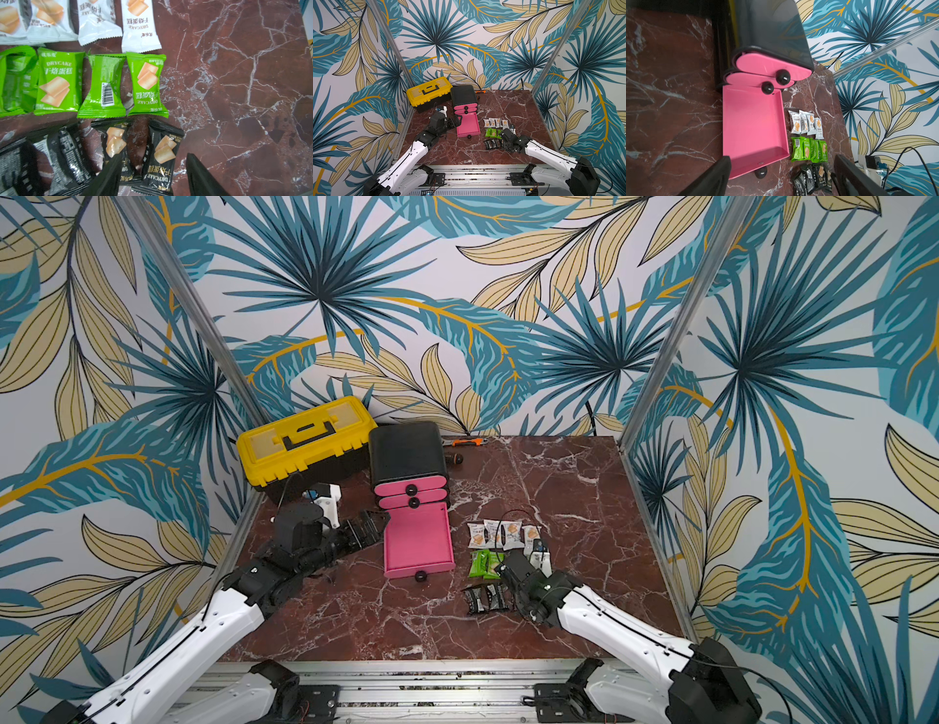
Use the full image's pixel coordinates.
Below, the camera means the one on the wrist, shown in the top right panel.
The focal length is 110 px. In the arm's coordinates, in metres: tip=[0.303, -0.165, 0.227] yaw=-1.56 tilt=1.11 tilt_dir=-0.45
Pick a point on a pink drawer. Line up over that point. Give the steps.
Pink drawer: pixel (751, 125)
Going straight down, the gripper lands at: (717, 157)
Gap right in the picture ≈ 0.064 m
Gap up in the picture ≈ 0.071 m
Picture right, in the arm's axes = (cos(yaw), sin(yaw)) = (cos(-1.56), sin(-1.56)) = (0.011, -1.000)
Picture up, in the arm's axes = (-sin(yaw), cos(yaw)) = (1.000, 0.011)
Move = gap right × picture right + gap up × picture up = 0.064 × (0.011, -1.000) + 0.071 × (1.000, 0.011) = (0.072, -0.063) m
Target = tip + move = (0.303, -0.165) + (0.072, -0.063) = (0.375, -0.228) m
Length of the move = √(0.072² + (-0.063)²) = 0.096 m
Lined up before the move (within 0.02 m)? 0.096 ≥ 0.02, so no
